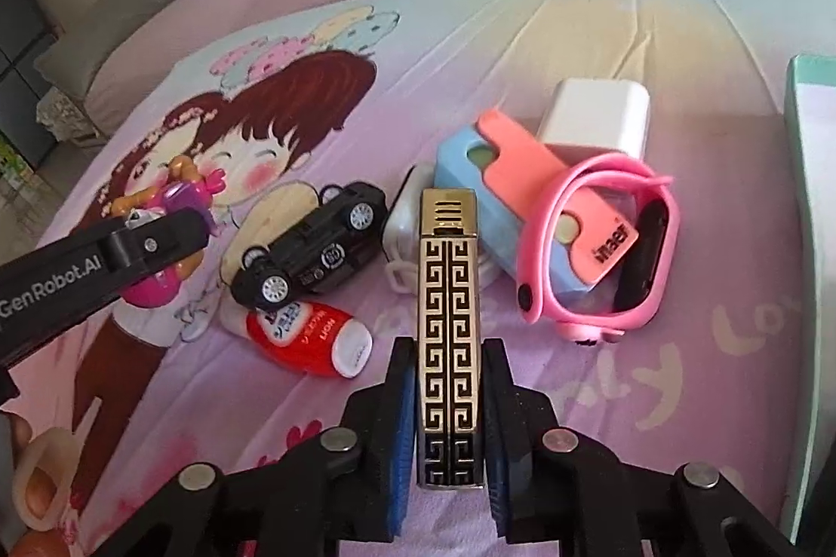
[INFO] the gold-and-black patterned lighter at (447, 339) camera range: 110 millimeters.
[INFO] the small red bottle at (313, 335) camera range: 160 millimeters.
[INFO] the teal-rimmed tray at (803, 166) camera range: 112 millimeters.
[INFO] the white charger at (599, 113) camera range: 167 millimeters.
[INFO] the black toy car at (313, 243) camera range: 177 millimeters.
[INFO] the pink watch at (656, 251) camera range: 138 millimeters.
